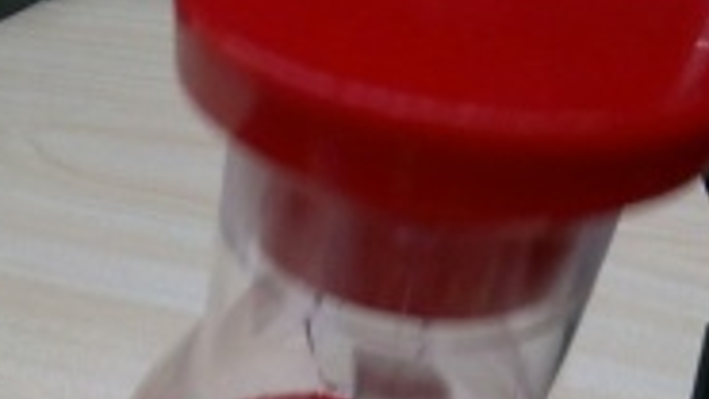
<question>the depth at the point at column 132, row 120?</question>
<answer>27.8cm</answer>
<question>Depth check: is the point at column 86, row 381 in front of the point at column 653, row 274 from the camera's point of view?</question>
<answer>yes</answer>
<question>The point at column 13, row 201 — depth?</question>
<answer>23.2cm</answer>
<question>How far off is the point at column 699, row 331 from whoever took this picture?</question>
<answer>22.8cm</answer>
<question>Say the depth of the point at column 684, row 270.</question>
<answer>24.9cm</answer>
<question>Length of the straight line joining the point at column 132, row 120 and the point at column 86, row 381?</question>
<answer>12.1cm</answer>
